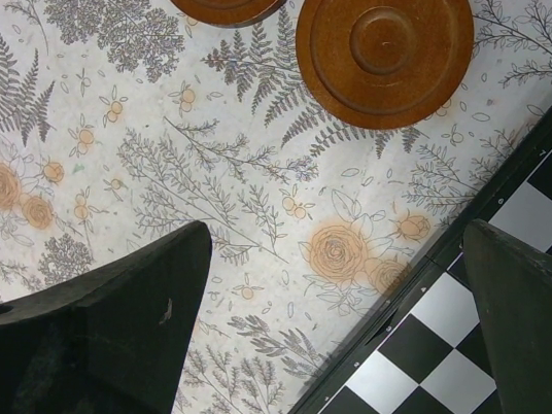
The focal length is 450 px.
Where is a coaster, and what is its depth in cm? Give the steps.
Location: (384, 36)
Edge pixels: (297, 37), (472, 37)
Apparent span = 472 - 297 = 175 px
Real span: about 10.7 cm
Distance from the camera = focal length * real span / apparent span = 450 * 10.7 / 175 = 27.5 cm
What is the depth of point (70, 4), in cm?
32.8
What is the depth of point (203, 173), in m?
0.324
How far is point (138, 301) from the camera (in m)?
0.097
